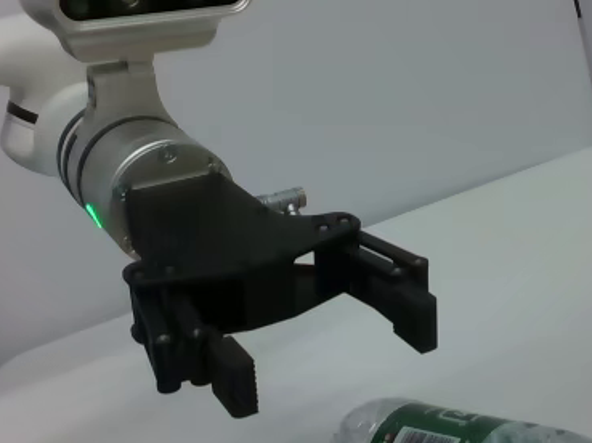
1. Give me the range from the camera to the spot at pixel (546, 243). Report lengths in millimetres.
728 mm
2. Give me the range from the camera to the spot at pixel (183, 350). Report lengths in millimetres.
311 mm
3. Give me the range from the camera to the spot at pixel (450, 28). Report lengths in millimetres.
893 mm
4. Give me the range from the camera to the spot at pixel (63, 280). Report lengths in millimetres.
872 mm
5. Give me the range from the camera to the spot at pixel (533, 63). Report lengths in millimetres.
917 mm
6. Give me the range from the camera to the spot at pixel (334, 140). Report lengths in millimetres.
898 mm
